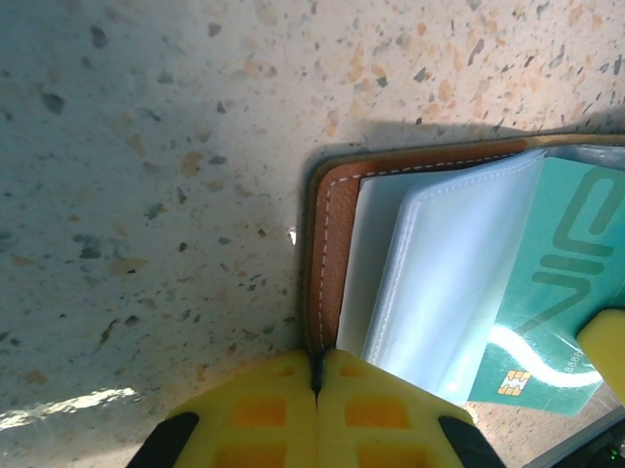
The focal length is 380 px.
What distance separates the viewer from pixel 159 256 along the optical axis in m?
0.06

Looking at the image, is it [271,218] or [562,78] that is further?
[562,78]

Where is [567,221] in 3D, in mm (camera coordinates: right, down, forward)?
(69, -3, 101)

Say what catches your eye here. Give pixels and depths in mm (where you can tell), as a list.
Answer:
- raised clear sleeve [439,274]
- gold chip [515,383]: 129 mm
- teal card [547,293]: 112 mm

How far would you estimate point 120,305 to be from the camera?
6.3 cm

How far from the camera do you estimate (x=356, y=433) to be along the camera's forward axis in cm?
5.7

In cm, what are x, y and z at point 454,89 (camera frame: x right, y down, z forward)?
(2.8, -2.9, 7.6)

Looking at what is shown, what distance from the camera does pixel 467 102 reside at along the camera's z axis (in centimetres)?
7.9

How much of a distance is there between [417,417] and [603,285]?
0.288 feet

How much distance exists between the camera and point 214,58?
5.2 cm

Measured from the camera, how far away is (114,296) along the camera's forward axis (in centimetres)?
6.2

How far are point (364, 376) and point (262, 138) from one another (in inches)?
1.96

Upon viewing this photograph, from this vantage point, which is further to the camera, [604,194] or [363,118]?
[604,194]

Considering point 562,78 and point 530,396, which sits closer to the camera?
point 562,78

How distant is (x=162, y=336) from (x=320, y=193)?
40mm

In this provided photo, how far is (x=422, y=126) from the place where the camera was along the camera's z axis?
0.250 ft

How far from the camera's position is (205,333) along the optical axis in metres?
0.07
